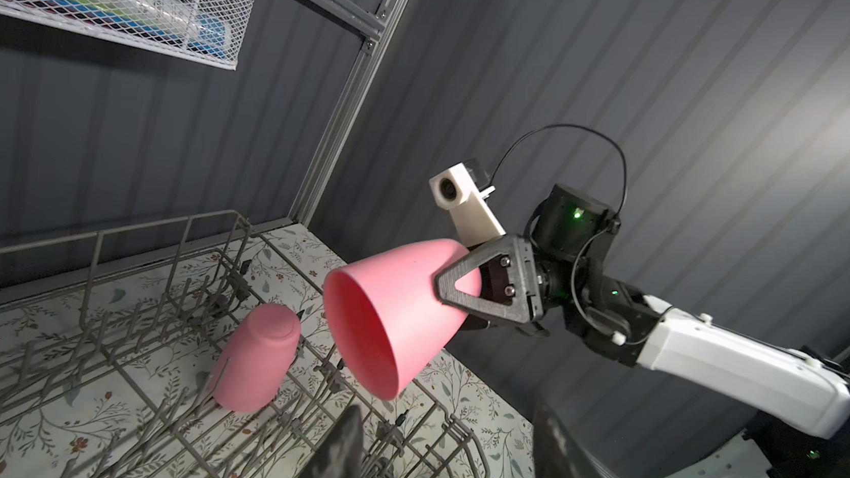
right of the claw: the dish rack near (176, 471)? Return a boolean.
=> False
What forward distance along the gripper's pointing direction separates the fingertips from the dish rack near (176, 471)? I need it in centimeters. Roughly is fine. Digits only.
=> 16
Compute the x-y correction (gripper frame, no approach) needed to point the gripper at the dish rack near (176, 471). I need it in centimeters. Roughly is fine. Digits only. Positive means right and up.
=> -29, -29
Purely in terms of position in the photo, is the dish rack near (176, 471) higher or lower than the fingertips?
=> Lower
